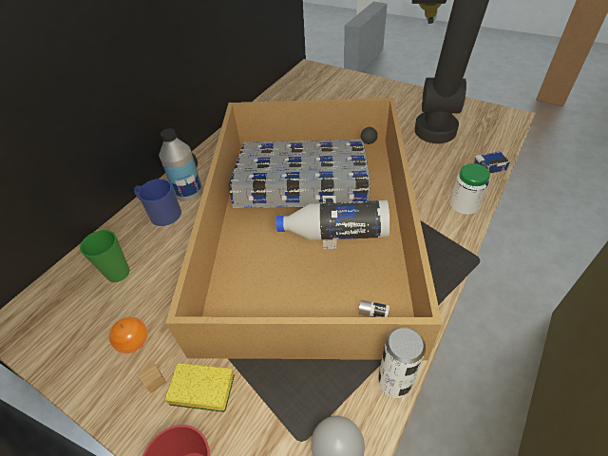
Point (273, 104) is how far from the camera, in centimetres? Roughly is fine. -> The depth of point (273, 104) is 99 cm.
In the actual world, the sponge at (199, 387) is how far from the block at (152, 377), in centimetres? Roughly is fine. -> The sponge at (199, 387) and the block at (152, 377) sit about 8 cm from each other.
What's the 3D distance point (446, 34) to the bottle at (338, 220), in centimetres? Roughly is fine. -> The direct distance between point (446, 34) and the bottle at (338, 220) works out to 46 cm.
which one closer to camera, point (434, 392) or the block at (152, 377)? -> Of point (434, 392) and the block at (152, 377), the one in front from the camera's view is the block at (152, 377).
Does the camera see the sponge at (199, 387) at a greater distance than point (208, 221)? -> no
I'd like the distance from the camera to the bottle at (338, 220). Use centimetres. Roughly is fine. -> The depth of the bottle at (338, 220) is 71 cm.
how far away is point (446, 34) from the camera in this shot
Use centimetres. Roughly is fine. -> The range from the camera to point (446, 34) is 83 cm.
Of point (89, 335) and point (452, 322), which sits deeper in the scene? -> Of point (89, 335) and point (452, 322), the more distant from the viewpoint is point (452, 322).
